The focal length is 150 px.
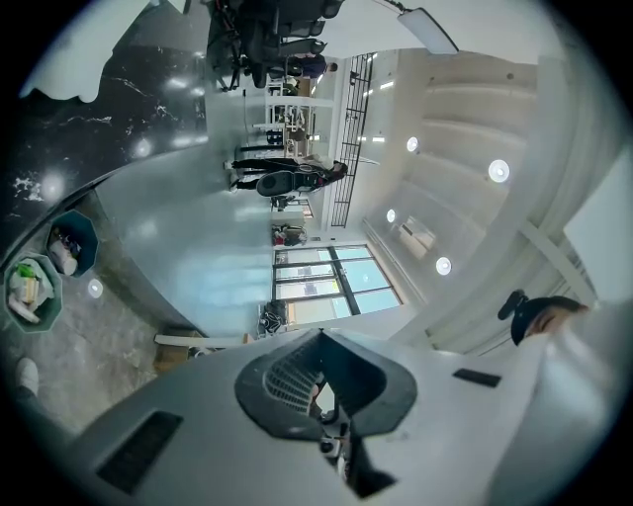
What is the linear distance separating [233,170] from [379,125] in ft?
19.47

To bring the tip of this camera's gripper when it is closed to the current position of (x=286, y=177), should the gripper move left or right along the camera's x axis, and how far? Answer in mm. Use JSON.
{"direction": "left", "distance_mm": 413}

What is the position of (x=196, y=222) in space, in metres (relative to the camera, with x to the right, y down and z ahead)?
(-1.086, -0.292, 1.073)

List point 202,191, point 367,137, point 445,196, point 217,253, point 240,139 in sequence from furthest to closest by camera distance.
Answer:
point 367,137 → point 445,196 → point 240,139 → point 217,253 → point 202,191

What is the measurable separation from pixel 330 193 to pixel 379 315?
5.11m

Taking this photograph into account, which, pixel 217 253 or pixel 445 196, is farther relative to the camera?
pixel 445 196

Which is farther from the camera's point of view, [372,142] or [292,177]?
[372,142]

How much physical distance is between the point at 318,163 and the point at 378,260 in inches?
209.52

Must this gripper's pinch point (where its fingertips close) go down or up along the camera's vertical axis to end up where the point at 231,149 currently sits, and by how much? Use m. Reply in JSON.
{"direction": "up", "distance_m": 1.611}

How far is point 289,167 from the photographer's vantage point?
1.63 meters

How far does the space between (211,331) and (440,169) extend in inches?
273.16

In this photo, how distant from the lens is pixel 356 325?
4.05 meters

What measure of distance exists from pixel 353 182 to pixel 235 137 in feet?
16.99

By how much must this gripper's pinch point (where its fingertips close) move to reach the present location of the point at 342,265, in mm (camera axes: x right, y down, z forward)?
(936, 339, 6054)

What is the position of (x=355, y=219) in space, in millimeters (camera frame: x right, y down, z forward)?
(1768, -1808, 7207)

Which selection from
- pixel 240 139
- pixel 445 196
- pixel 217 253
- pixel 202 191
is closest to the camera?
pixel 202 191

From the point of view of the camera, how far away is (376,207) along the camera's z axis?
678.4 centimetres

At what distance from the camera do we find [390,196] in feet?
20.29

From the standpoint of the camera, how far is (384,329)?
13.139 feet

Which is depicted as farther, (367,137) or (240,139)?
(367,137)

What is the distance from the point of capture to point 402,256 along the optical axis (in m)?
5.65

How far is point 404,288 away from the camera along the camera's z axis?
16.648ft

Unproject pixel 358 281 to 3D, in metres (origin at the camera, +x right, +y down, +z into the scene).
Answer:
(1.523, 1.001, 5.761)

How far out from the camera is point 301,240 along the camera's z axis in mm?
6345

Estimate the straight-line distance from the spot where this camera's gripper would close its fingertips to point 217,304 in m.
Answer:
1.78

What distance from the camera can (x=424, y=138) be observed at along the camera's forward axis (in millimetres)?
4077

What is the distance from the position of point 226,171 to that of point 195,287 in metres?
1.55
